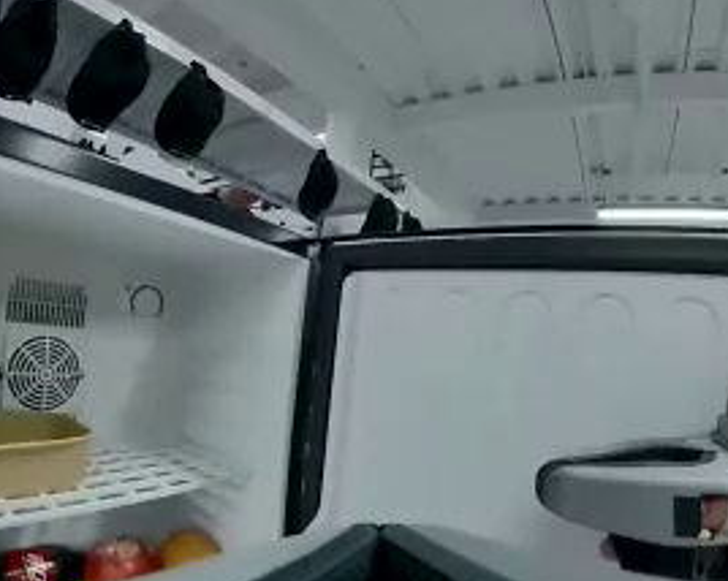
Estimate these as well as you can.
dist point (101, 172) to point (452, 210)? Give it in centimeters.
408.1 centimeters
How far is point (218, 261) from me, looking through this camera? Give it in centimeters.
46.0 centimeters
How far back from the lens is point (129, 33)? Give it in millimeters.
825 millimeters
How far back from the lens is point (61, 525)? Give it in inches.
14.4 inches
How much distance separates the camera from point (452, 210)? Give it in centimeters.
412.0 centimeters
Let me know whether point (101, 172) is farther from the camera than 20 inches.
No
